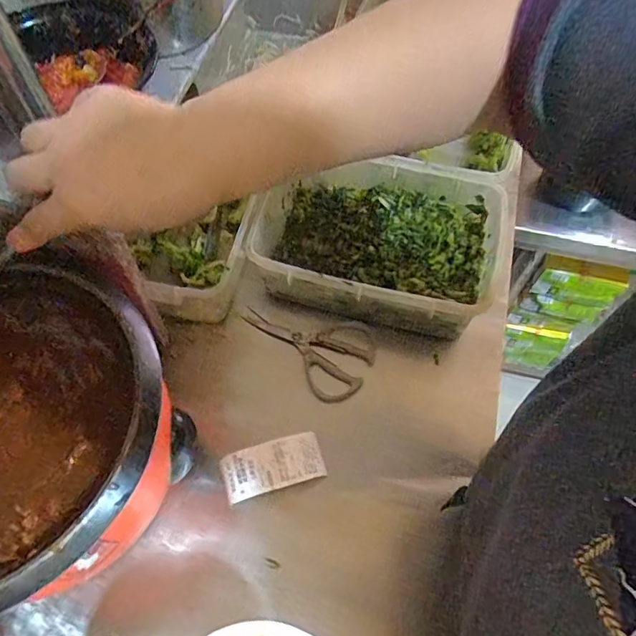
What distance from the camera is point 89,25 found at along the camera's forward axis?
19.91 inches

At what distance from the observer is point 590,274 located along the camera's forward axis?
104.5cm

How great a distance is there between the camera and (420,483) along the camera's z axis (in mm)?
593

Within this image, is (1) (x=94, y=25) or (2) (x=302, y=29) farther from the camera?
(2) (x=302, y=29)

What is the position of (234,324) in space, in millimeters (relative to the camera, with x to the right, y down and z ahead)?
(-116, 8, 701)

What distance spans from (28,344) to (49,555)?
0.197 metres

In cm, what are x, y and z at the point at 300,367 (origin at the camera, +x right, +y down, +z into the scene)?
(-2.4, 6.8, 70.0)

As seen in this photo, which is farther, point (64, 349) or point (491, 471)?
point (64, 349)

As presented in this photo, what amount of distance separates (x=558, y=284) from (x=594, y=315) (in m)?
0.152

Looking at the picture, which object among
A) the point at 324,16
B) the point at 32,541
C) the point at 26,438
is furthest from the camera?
the point at 324,16

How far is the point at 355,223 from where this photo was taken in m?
0.763

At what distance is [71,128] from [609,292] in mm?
1105

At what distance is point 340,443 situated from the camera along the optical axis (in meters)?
0.703

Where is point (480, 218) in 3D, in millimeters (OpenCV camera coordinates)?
(238, -145, 739)

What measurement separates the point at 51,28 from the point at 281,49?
67.8cm

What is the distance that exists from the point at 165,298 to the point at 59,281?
151mm

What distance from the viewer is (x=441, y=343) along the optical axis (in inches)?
27.17

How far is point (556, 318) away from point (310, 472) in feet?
2.904

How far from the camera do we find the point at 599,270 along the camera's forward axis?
102.8cm

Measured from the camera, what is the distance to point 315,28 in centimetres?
112.4

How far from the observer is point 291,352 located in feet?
2.296

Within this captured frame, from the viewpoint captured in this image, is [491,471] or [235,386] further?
[235,386]

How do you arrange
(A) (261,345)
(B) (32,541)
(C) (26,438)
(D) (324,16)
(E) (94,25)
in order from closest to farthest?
(B) (32,541) < (C) (26,438) < (E) (94,25) < (A) (261,345) < (D) (324,16)
